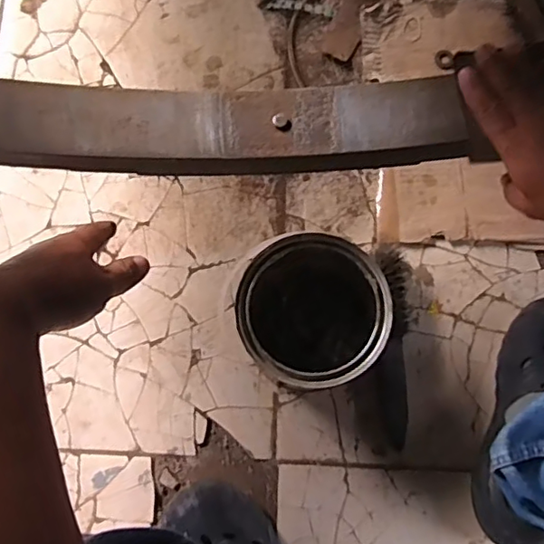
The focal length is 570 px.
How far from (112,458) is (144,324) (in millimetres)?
162

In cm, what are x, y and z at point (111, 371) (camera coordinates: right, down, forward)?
(-19.7, 12.2, 69.9)

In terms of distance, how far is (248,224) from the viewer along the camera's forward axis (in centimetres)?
73.1

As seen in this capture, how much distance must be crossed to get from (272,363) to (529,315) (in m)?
0.324

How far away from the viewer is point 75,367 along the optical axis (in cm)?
69.9

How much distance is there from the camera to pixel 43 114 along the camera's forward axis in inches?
17.63

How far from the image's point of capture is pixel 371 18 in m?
0.765

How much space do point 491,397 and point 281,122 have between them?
42.1cm

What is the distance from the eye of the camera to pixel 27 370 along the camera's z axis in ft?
0.970

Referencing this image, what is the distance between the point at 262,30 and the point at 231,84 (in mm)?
89

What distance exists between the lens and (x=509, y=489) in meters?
0.538

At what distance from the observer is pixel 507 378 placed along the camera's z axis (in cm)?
64.8

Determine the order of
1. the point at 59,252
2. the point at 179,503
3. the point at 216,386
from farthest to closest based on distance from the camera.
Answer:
the point at 216,386 > the point at 179,503 > the point at 59,252

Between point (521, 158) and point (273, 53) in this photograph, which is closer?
point (521, 158)

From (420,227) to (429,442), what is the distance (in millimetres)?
260

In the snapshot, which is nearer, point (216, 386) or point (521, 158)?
point (521, 158)

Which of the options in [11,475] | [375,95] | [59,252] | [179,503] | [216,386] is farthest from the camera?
[216,386]

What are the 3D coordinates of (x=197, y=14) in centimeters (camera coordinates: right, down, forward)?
(-10.3, -35.9, 78.7)

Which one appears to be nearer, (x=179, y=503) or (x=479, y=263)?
(x=179, y=503)

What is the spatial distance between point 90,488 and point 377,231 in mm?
465

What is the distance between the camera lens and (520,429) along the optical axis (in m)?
0.541

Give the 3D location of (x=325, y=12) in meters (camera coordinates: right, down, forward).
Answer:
(0.073, -0.356, 0.776)

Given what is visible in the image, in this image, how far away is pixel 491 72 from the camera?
468mm
